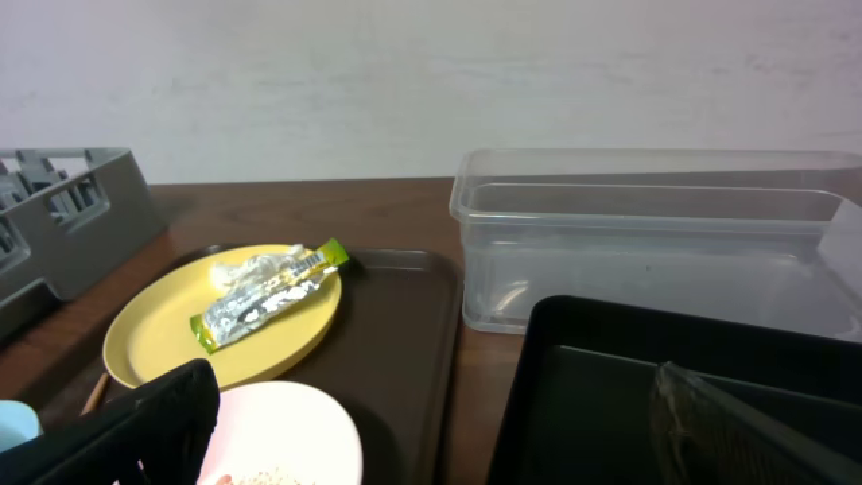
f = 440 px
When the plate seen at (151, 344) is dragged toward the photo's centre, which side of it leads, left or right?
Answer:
right
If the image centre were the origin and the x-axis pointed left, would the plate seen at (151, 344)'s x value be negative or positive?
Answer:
positive
